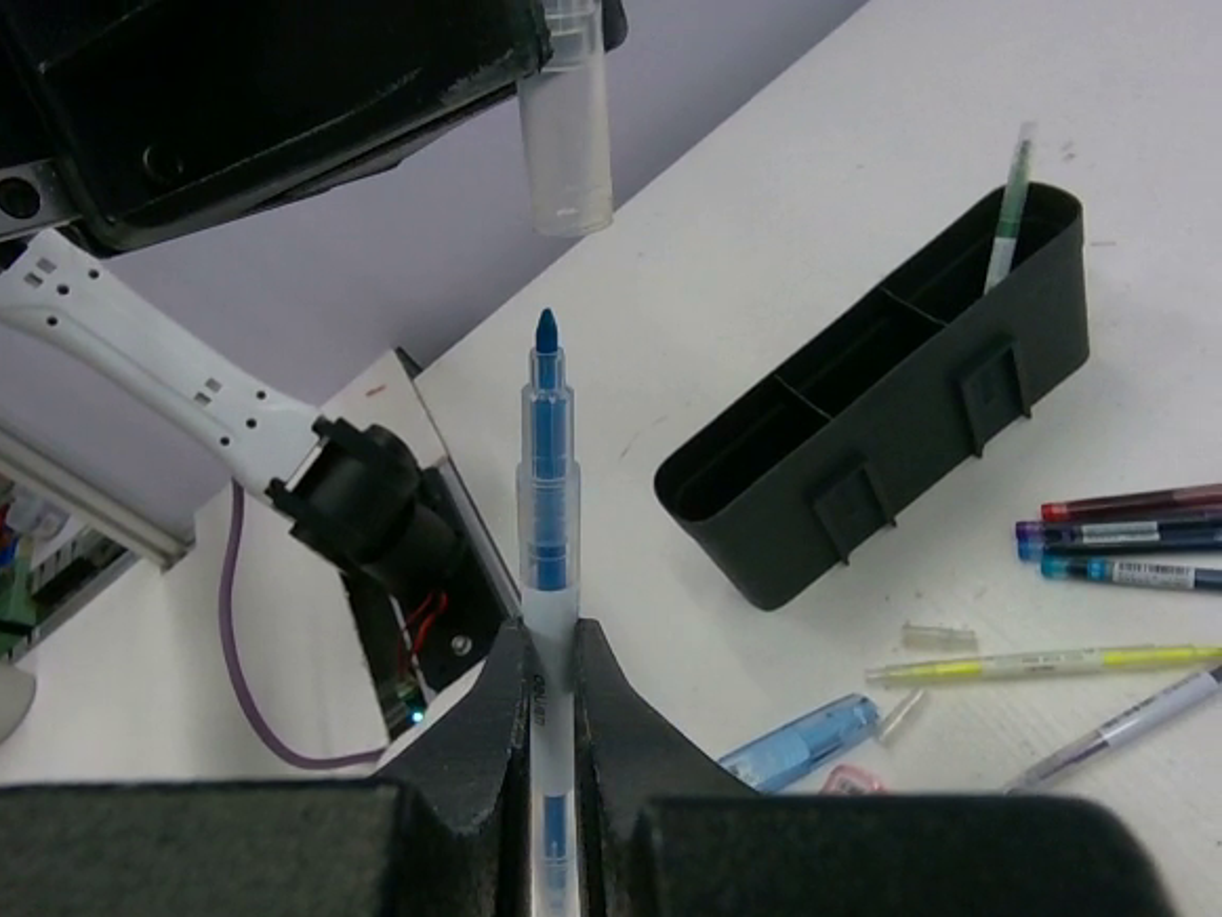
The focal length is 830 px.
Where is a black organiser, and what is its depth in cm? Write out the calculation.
Location: (934, 362)
Edge pixels: (708, 550), (1082, 243)
Apparent size = √((1082 - 708)² + (550 - 243)²) = 484 px
Actual size ≈ 22.7 cm
Depth = focal length · actual size / apparent size = 830 · 22.7 / 484 = 38.9 cm
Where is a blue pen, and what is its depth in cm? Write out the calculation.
Location: (785, 756)
Edge pixels: (791, 721), (815, 768)
Apparent size = √((815 - 791)² + (768 - 721)²) = 53 px
Actual size ≈ 2.4 cm
Depth = focal length · actual size / apparent size = 830 · 2.4 / 53 = 37.6 cm
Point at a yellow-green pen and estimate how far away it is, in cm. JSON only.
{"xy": [1130, 657], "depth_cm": 35.5}
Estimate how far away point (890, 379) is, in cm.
38.2
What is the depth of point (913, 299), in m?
0.427
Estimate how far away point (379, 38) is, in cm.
9.0
